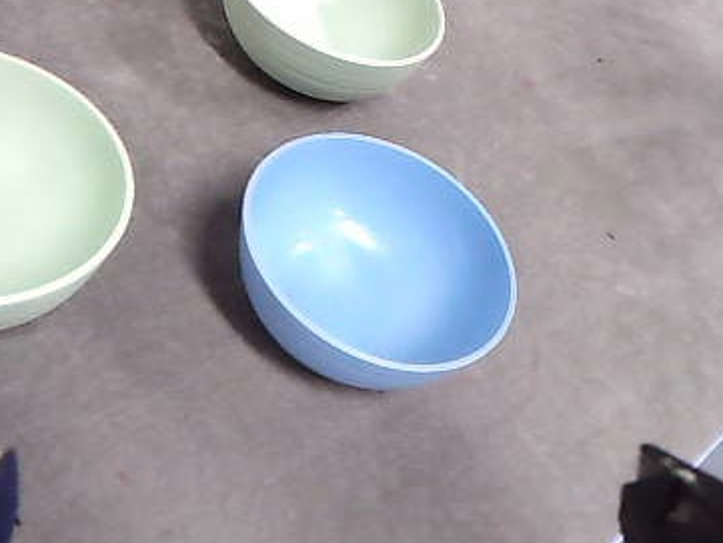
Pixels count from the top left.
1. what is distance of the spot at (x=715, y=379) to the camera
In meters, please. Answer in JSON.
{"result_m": 0.546}
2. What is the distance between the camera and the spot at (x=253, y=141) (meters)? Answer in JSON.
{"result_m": 0.518}
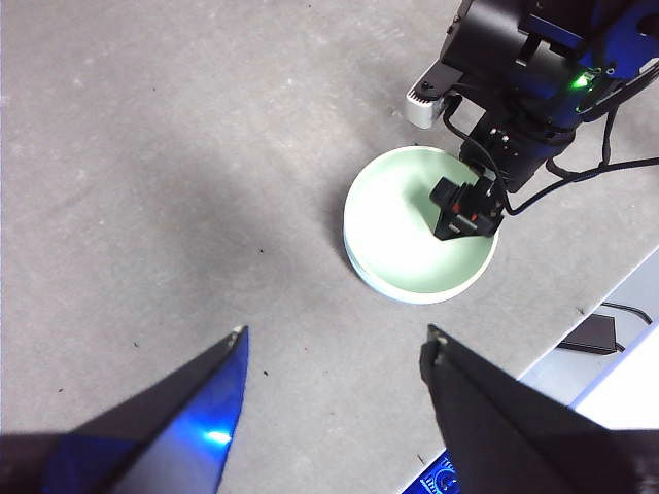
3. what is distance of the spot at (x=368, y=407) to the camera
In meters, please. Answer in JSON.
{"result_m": 0.436}
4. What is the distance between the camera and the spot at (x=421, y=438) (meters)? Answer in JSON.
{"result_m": 0.428}
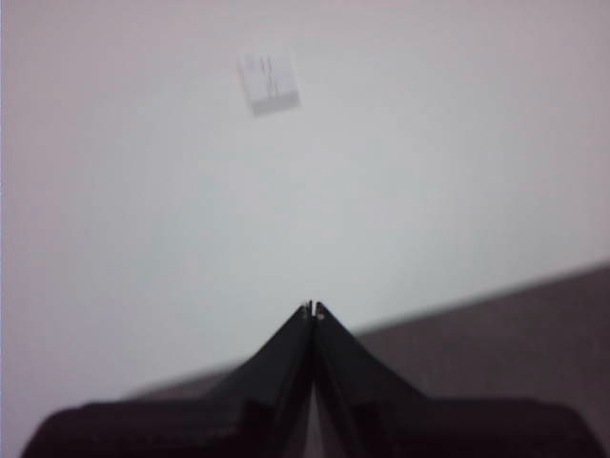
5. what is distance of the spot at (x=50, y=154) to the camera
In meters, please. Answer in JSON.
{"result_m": 0.706}
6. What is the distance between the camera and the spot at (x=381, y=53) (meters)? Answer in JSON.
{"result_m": 0.742}
